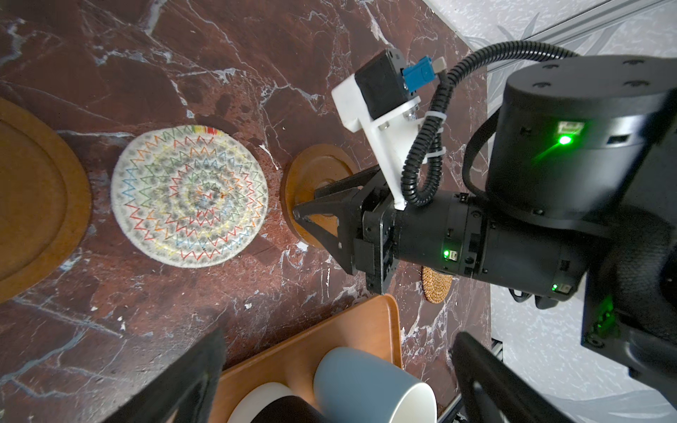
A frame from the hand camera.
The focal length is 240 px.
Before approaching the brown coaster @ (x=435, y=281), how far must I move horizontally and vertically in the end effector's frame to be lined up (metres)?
Right: 0.181 metres, down: 0.210 metres.

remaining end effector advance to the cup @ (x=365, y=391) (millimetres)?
About 57 millimetres.

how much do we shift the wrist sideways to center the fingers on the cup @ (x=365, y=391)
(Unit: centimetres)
Right: 2.6 centimetres.

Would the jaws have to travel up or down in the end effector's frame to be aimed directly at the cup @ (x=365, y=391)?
Down.

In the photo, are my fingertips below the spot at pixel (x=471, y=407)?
No.

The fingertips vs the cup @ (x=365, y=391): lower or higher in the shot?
Higher.

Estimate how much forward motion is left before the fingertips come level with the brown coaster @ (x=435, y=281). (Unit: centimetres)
About 26.6 centimetres.

